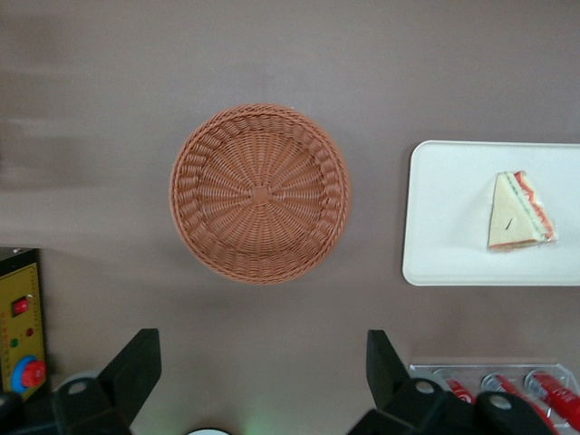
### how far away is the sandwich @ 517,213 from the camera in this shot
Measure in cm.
Somewhere near 60 cm.

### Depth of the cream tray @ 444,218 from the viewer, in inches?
25 in.

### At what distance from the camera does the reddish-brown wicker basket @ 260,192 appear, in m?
About 0.61 m from the camera.

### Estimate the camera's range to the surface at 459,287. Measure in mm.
671 mm.

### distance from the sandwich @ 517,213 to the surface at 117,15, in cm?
Around 74 cm.

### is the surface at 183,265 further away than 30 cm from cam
Yes.

